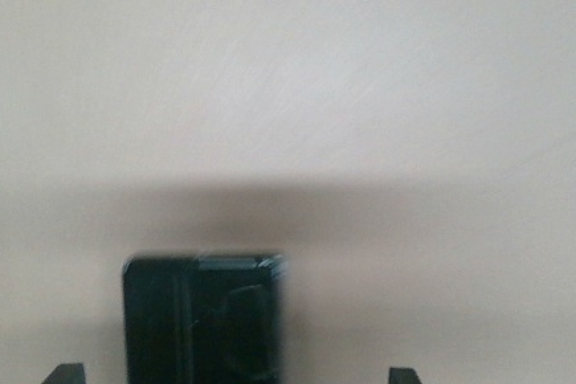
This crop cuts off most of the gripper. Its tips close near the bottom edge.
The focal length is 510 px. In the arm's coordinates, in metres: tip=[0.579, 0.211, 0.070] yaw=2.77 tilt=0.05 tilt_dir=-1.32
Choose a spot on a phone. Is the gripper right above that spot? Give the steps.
Phone: at (203, 339)
Where the gripper would land: (255, 316)
Error right in the image ≈ -0.023 m
Error up in the image ≈ -0.011 m
Image right, in the arm's axes = (cos(yaw), sin(yaw)) = (cos(2.77), sin(2.77)) = (-0.932, 0.363)
Image up, in the arm's axes = (-sin(yaw), cos(yaw)) = (-0.363, -0.932)
Move = error right × image right + error up × image up = -0.023 × (-0.932, 0.363) + (-0.011) × (-0.363, -0.932) = (0.025, 0.002) m
New position = tip + move = (0.579, 0.211) + (0.025, 0.002) = (0.604, 0.213) m
Length of the move = √(0.025² + 0.002²) = 0.025 m
Lined up (within 0.02 m)? 0.025 ≥ 0.02, so no
